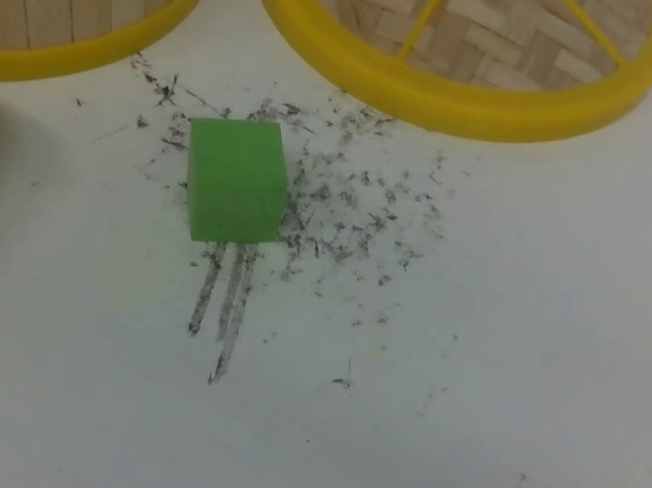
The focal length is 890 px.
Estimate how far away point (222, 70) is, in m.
0.411
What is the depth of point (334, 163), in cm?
39.1
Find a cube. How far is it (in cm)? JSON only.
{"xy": [239, 179], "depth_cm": 33.2}
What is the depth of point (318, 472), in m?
0.310
